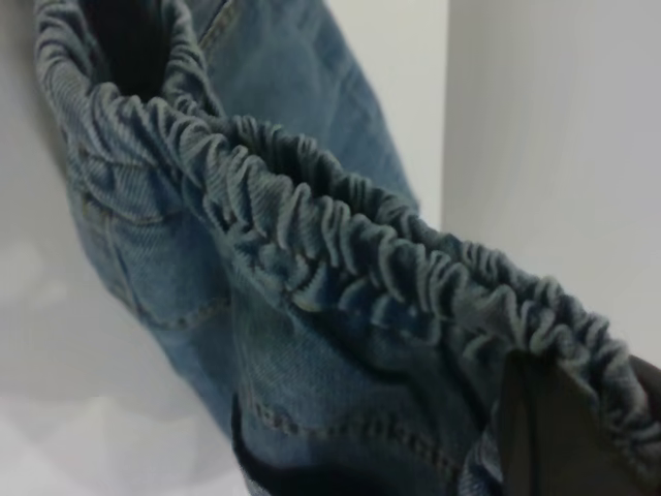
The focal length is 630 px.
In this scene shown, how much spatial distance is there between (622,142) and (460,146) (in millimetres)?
191

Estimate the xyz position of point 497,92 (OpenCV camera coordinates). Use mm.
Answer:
(181, -185, 722)

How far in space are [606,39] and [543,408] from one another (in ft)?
2.012

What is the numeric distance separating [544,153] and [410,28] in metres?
0.307

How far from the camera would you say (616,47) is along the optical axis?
2.038 feet

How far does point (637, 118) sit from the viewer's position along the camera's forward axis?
2.172 feet

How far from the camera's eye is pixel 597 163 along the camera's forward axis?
0.725 m

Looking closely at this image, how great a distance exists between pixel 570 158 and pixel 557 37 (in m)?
0.151

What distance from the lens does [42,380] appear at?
0.276m

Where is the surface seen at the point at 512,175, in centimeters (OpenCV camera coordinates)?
(22.1, -10.2, 80.0)

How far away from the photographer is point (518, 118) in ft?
2.406

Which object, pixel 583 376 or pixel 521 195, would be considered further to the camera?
pixel 521 195

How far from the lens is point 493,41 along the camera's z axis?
0.682m

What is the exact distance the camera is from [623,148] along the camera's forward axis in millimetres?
694

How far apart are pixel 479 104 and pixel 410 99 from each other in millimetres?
207

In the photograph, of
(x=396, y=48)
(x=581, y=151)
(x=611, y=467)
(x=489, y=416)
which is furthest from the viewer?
(x=581, y=151)

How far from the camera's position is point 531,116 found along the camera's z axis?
0.724 metres

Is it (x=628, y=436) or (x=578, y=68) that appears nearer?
(x=628, y=436)

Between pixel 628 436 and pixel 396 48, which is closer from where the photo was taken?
pixel 628 436

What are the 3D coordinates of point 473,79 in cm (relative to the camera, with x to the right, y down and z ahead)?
(15.3, -19.9, 71.4)

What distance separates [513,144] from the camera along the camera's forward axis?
2.502ft

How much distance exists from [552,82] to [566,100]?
0.086 feet

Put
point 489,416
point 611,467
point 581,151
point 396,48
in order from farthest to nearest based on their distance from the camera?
point 581,151, point 396,48, point 489,416, point 611,467
